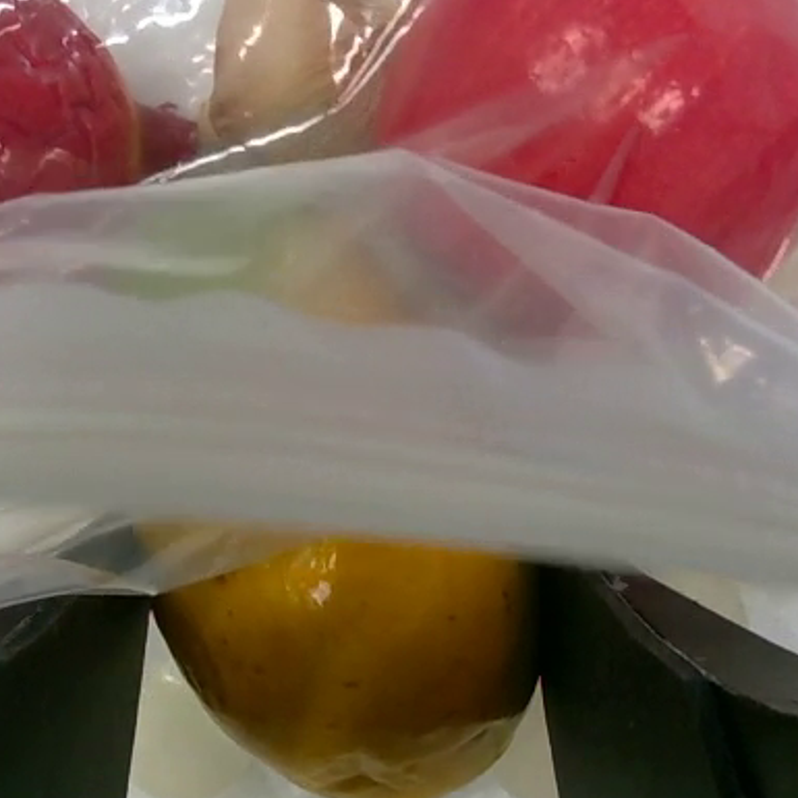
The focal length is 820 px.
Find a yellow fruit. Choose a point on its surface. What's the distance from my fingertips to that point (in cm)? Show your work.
Where the fingertips would meet: at (348, 527), depth ≈ 14.9 cm
Yellow fruit: at (372, 668), depth ≈ 10.7 cm
Forward = object depth − fingertip depth = 10.7 − 14.9 = -4.2 cm
Right of the fingertips ≈ 0.4 cm
Down from the fingertips ≈ 1.3 cm
Straight-line distance = √(forward² + right² + down²) = √((-4.2)² + 0.4² + 1.3²) = 4.4 cm
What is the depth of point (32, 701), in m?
0.083
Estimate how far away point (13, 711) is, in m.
0.078
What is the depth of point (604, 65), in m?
0.129
